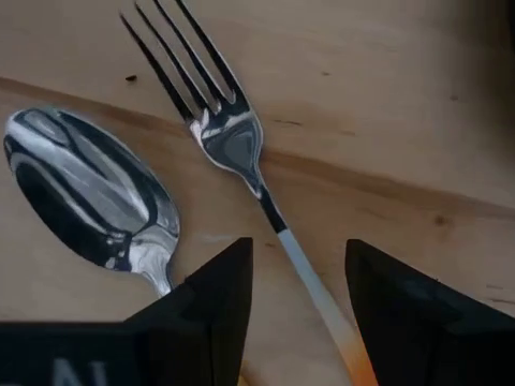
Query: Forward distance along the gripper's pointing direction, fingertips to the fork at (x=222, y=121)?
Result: 1.6 centimeters.
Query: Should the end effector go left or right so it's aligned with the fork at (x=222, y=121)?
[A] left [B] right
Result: [A]
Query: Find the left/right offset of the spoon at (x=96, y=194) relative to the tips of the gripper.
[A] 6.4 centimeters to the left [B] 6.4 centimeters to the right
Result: [A]
